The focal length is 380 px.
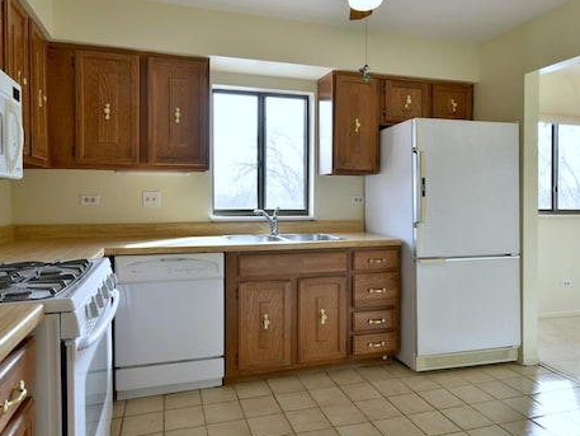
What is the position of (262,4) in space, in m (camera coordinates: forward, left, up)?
(2.47, 0.19, 1.43)

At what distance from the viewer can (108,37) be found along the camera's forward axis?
7.56 feet

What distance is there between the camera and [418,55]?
10.0 feet

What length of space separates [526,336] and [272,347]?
6.19 ft

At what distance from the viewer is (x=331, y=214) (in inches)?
129

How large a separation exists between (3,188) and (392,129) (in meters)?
2.72

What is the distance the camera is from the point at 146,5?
7.80 ft

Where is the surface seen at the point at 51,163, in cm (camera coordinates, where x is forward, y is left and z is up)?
(229, 150, 34)

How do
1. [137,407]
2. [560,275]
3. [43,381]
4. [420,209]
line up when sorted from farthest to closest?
[560,275] → [420,209] → [137,407] → [43,381]

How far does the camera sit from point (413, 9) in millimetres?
2580

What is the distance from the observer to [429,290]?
268 cm

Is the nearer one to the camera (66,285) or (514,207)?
(66,285)

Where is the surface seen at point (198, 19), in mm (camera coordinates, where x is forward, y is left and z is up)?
(2498, 627, 1352)

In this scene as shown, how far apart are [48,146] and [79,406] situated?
1.73 m

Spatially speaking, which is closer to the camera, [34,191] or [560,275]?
[34,191]

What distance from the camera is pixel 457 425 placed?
212cm

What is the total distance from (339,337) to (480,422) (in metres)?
0.91

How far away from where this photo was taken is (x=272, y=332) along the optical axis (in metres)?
2.52

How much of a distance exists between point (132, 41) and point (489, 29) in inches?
103

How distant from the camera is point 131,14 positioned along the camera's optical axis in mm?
2347

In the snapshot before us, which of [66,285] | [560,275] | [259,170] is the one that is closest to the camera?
[66,285]

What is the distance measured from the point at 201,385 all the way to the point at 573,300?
3.84m

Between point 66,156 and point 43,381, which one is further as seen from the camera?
point 66,156
